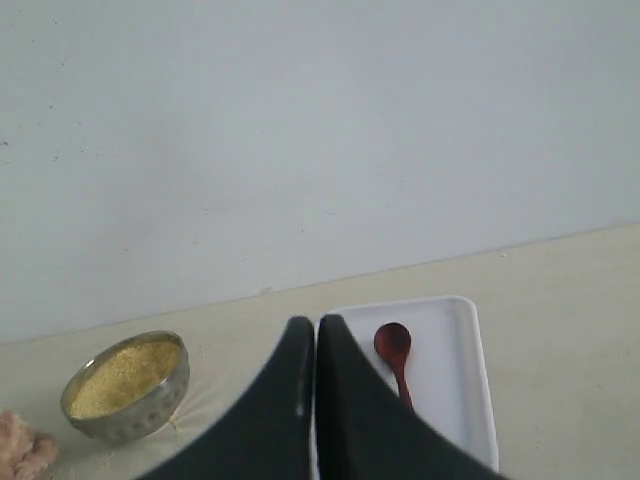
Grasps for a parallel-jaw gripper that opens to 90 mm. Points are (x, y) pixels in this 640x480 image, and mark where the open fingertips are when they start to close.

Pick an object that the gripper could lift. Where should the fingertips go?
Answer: [[365, 348], [420, 351]]

